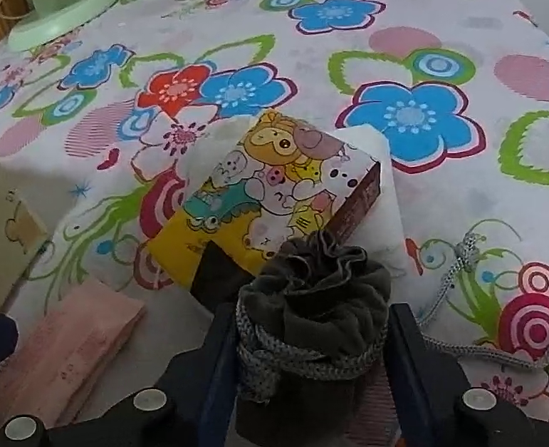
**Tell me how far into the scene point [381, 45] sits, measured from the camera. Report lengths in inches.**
Roughly 11.5 inches from the viewpoint.

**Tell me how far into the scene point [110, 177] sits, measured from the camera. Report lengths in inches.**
Roughly 9.4 inches from the viewpoint.

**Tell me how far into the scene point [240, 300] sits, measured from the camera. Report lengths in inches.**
Roughly 4.5 inches from the viewpoint.

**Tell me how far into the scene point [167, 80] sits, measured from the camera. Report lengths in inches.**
Roughly 12.1 inches from the viewpoint.

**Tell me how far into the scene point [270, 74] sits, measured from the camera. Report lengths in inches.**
Roughly 11.2 inches from the viewpoint.

